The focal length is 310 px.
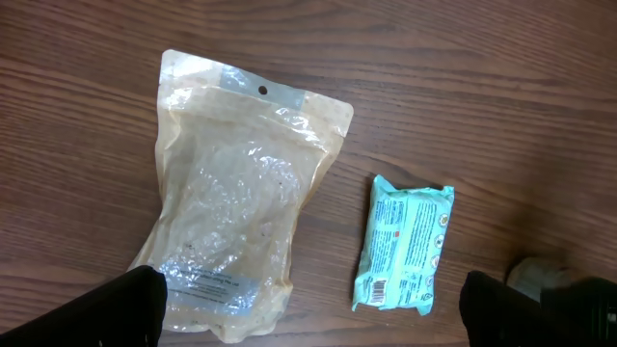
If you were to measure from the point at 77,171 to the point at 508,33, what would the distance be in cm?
41.7

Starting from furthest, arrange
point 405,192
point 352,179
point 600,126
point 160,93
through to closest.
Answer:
point 600,126, point 352,179, point 405,192, point 160,93

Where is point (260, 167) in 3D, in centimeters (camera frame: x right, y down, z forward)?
(-3.9, -0.6, 25.0)

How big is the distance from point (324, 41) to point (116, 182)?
0.724 feet

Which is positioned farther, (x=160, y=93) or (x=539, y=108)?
(x=539, y=108)

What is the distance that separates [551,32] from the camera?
12.17 inches

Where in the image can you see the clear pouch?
(232,222)

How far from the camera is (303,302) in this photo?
299mm

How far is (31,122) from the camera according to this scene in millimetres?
256

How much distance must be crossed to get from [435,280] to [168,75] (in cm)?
30.7

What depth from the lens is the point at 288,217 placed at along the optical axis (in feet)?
0.84

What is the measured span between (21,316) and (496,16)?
1.674 feet

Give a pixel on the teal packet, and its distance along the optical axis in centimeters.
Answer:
(404,245), 28.1 centimeters

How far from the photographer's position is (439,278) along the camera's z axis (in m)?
0.32

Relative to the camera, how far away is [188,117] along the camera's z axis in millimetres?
247

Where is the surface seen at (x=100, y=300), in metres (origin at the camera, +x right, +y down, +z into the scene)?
(-0.048, 0.029, 0.071)

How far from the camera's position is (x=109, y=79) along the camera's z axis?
26.1cm

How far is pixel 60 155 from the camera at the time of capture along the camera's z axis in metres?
0.26

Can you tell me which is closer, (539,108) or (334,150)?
(334,150)
